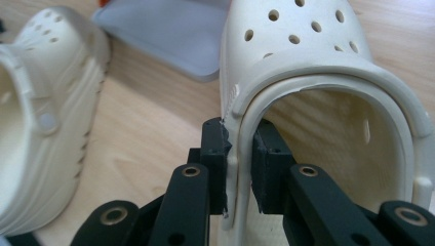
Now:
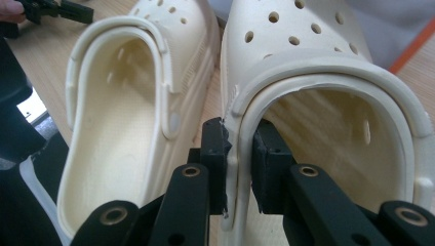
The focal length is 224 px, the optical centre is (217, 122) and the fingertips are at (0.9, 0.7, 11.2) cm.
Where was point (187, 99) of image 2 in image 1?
[69, 102]
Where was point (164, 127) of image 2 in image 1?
[34, 126]
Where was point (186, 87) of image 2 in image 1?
[65, 93]
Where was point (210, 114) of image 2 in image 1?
[103, 112]
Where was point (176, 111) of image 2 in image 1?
[49, 111]
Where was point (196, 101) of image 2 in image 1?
[82, 103]
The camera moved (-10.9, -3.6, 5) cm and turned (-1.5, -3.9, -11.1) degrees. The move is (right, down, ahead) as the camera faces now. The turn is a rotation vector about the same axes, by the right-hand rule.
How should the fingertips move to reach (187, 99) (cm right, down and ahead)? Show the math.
Match in image 1: (69, 102)
Lens distortion: small
With the camera's turn undone = (69, 102) rotated by (1.5, 3.9, 11.1) degrees = (96, 71)
Parallax in x = 96 - 187 = -91 px
Pixels from centre = 96 - 217 = -121 px
Depth = (focal length × move right - pixels from centre × move ahead) / parallax = (224 × (-10.9) - (-121) × 5) / (-91) = (-2441.6 - (-605)) / (-91) = -1836.6 / (-91) = 20.2 cm
Right of the camera = (x - centre x) × depth / focal length = (187 - 217) × 20.2 / 224 = -2.7 cm
Down from the camera = (y - centre y) × depth / focal length = (99 - 122) × 20.2 / 224 = -2.1 cm
Offset = (right, down, depth) - fingertips = (-2.7, -2.1, 20.2) - (0.9, 0.7, 11.2) = (-3.6, -2.8, 9.0) cm
Is that point where the fingertips would close? no
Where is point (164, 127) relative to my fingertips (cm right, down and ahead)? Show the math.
Match in image 1: (34, 126)
Lens distortion: small
With the camera's turn undone = (34, 126) rotated by (1.5, 3.9, 11.1) degrees = (61, 88)
Parallax in x = 61 - 164 = -103 px
Pixels from centre = 61 - 217 = -156 px
Depth = (focal length × move right - pixels from centre × move ahead) / parallax = (224 × (-10.9) - (-156) × 5) / (-103) = (-2441.6 - (-780)) / (-103) = -1661.6 / (-103) = 16.1 cm
Right of the camera = (x - centre x) × depth / focal length = (164 - 217) × 16.1 / 224 = -3.8 cm
Down from the camera = (y - centre y) × depth / focal length = (127 - 122) × 16.1 / 224 = 0.4 cm
Offset = (right, down, depth) - fingertips = (-3.8, 0.4, 16.1) - (0.9, 0.7, 11.2) = (-4.7, -0.3, 4.9) cm
Is that point where the fingertips would close? no
